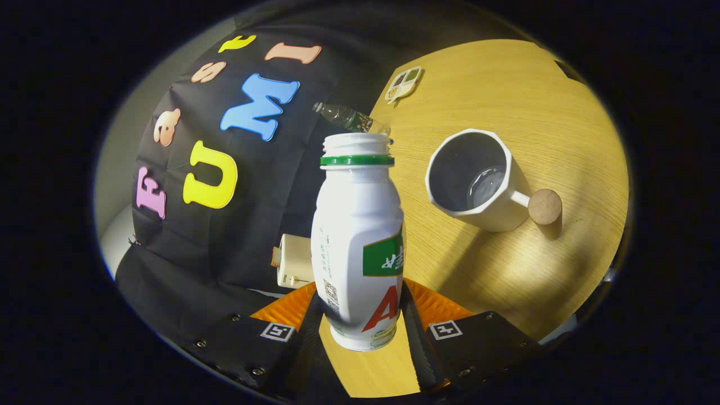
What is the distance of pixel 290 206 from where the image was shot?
77.0 centimetres

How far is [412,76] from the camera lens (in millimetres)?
442

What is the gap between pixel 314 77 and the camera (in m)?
0.62

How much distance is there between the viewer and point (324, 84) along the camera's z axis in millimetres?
648

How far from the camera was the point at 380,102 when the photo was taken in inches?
25.56

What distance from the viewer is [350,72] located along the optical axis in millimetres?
665

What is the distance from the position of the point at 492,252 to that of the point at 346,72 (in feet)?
3.24

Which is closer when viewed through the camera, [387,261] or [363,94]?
[387,261]

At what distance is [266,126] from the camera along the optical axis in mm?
628

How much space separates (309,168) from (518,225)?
76.8 cm

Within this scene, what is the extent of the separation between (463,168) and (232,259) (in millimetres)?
1019

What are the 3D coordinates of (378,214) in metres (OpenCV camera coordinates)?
(0.006, 0.005, 0.085)

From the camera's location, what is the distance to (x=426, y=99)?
1.196 feet

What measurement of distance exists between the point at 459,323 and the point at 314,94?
36.14 inches

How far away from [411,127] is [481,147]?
302mm

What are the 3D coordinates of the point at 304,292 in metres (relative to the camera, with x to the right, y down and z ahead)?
(-0.044, 0.073, 0.111)

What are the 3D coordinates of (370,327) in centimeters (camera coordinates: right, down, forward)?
(0.4, 9.6, 9.6)

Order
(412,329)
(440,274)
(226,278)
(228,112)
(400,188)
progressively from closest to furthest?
(412,329) → (440,274) → (400,188) → (228,112) → (226,278)

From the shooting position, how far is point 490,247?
0.16 metres

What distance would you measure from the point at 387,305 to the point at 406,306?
0.02 m

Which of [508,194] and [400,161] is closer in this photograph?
[508,194]

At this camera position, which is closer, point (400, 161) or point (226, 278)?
point (400, 161)

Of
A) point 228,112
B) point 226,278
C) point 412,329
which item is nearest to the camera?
point 412,329
